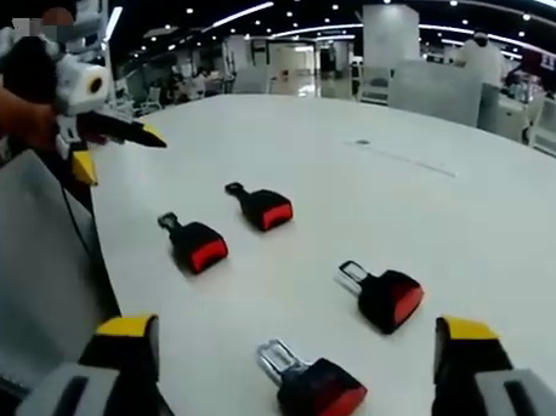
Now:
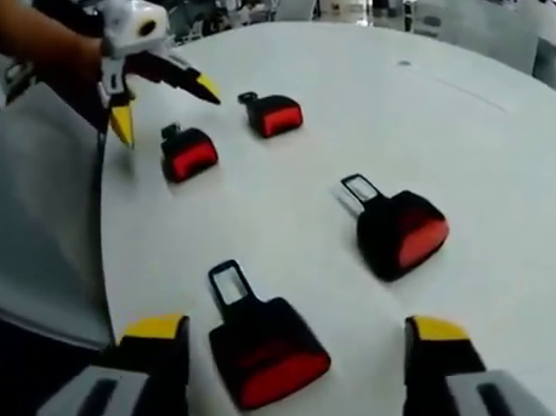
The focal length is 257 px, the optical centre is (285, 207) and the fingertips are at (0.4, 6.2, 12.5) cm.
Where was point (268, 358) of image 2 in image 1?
[328, 398]
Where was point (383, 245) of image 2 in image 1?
[380, 310]
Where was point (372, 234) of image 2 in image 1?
[370, 304]
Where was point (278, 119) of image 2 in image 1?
[274, 215]
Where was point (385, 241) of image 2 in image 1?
[381, 308]
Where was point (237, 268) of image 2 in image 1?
[280, 344]
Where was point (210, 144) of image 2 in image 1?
[221, 241]
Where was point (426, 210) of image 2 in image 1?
[406, 281]
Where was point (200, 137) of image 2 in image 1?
[210, 233]
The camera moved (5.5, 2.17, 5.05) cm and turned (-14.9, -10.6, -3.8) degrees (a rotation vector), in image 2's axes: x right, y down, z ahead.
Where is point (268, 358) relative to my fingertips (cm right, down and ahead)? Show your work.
Same point in image 1: (328, 398)
Lens distortion: too large to triangulate
Estimated depth ≈ 10.1 cm
Right of the camera ≈ -0.8 cm
Down from the camera ≈ 6.8 cm
From the fingertips = (right, down, depth) − fingertips = (-0.8, 6.8, 10.1) − (0.4, 6.2, 12.5) = (-1.2, 0.6, -2.4) cm
Between the fingers? yes
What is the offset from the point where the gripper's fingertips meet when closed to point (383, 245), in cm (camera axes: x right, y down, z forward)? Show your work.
Same point in image 1: (380, 310)
Lens distortion: too large to triangulate
Estimated depth ≈ 14.1 cm
Right of the camera ≈ 5.7 cm
Down from the camera ≈ 2.2 cm
From the fingertips = (right, down, depth) − fingertips = (5.7, 2.2, 14.1) − (0.4, 6.2, 12.5) = (5.3, -4.0, 1.6) cm
Between the fingers? no
